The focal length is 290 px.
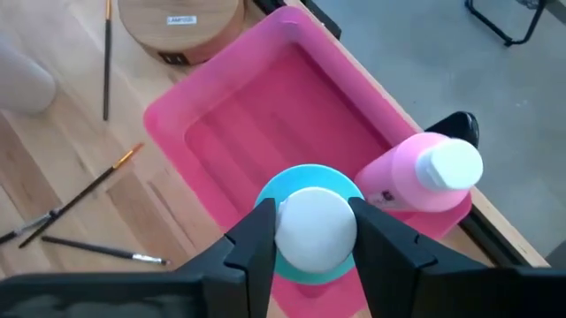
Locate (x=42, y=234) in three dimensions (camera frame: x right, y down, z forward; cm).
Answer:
(-27.1, 8.3, 31.2)

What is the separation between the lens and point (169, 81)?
13.41 inches

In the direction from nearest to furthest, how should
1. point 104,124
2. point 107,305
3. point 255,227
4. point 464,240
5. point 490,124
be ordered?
1. point 107,305
2. point 255,227
3. point 464,240
4. point 104,124
5. point 490,124

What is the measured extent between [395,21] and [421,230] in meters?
1.280

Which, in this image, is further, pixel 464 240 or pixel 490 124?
pixel 490 124

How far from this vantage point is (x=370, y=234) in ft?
0.262

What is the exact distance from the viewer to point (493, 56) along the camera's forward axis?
1257mm

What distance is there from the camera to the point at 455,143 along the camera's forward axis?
0.154 m

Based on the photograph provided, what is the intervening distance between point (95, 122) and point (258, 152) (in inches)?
7.76

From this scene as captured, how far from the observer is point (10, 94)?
29.0 centimetres

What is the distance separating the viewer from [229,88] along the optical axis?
0.329 m

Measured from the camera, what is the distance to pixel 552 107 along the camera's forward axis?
1.219 metres

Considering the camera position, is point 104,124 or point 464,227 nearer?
point 464,227

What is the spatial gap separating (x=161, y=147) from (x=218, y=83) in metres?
0.090

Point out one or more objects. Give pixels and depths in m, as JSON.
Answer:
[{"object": "pink bottle", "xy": [416, 177], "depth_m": 0.174}]

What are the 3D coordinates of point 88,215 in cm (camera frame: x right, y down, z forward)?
(-22.2, 6.2, 31.5)

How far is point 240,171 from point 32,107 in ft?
0.815

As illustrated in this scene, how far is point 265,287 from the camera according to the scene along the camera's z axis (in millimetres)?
79
